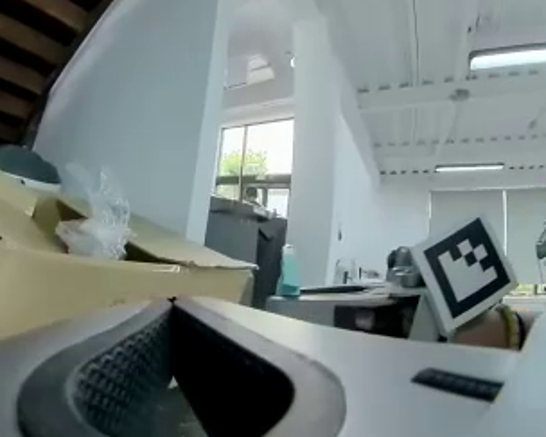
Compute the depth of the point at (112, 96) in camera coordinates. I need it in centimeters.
around 109.6 centimeters
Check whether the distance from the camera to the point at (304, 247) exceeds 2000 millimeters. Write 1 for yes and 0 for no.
0
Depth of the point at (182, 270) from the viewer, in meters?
around 0.428 meters
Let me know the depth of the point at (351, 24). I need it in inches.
around 81.4 inches
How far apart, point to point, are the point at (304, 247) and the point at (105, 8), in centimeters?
around 181.5 centimeters
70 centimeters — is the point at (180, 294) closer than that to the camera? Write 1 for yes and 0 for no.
1
